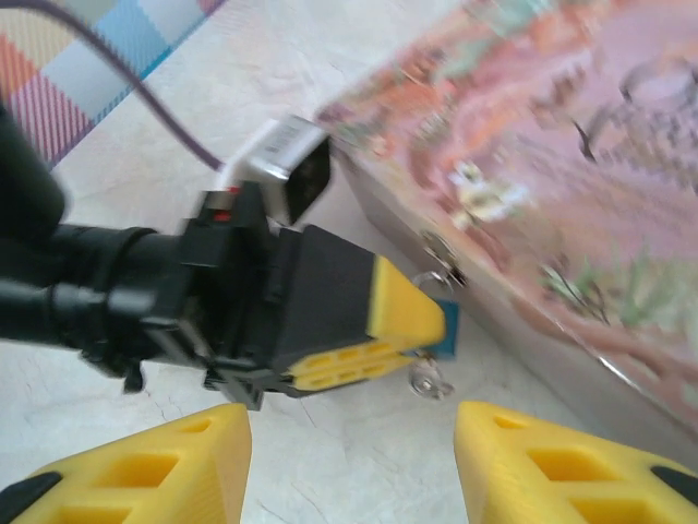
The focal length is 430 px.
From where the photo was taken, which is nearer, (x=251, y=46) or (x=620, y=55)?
(x=620, y=55)

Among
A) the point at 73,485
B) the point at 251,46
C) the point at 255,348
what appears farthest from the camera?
the point at 251,46

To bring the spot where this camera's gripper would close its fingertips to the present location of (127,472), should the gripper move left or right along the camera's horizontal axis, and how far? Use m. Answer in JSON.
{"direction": "left", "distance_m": 0.038}

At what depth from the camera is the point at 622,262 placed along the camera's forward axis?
14.1cm

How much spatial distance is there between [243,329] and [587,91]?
178 millimetres

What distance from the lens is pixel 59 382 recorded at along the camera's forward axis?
343 mm

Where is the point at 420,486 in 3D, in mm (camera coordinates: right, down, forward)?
(37, 108, 206)

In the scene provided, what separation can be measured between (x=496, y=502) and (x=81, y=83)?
752 millimetres

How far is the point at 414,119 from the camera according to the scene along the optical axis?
21.9 centimetres

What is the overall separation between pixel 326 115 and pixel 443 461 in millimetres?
196

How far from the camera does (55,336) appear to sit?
0.561 feet

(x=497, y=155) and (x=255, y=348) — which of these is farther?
(x=497, y=155)

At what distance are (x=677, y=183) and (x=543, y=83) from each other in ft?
0.26

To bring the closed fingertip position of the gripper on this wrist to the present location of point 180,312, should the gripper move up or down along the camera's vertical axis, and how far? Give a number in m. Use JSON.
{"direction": "up", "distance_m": 0.019}

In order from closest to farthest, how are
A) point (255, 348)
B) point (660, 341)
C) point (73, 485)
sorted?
point (73, 485), point (660, 341), point (255, 348)

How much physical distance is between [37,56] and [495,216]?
0.68 metres

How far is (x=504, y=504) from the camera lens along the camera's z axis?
6.5cm

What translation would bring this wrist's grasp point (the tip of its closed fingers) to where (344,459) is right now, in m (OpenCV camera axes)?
(-0.001, 0.069, 0.134)

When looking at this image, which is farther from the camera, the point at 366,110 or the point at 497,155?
the point at 366,110

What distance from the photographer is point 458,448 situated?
0.295 ft

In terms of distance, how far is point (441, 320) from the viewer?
0.18 m

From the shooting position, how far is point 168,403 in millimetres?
290

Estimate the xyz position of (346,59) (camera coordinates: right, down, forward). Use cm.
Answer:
(0.2, -21.0, 43.9)

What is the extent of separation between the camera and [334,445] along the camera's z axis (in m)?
0.23

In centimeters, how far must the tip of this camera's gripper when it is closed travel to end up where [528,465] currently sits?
3.9

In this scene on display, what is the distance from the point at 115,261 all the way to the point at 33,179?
0.04 metres

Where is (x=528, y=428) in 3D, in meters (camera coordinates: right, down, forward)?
(0.033, 0.029, 0.075)
